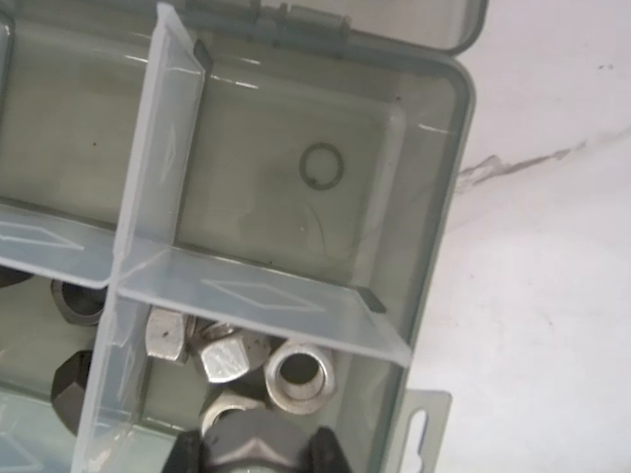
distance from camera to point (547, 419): 6.8 inches
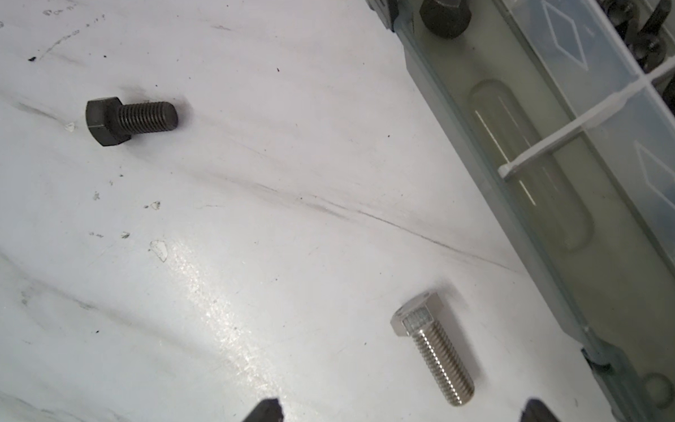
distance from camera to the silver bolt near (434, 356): 6.9 inches
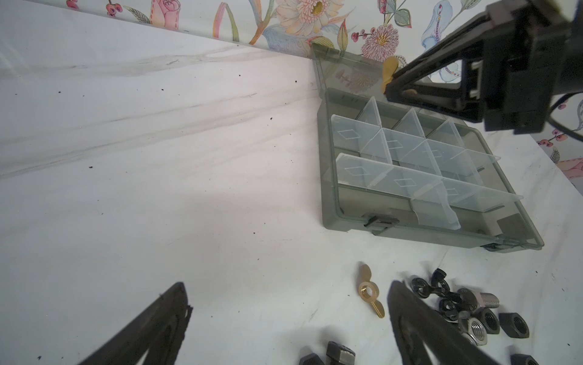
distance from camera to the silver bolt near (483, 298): 9.4 inches
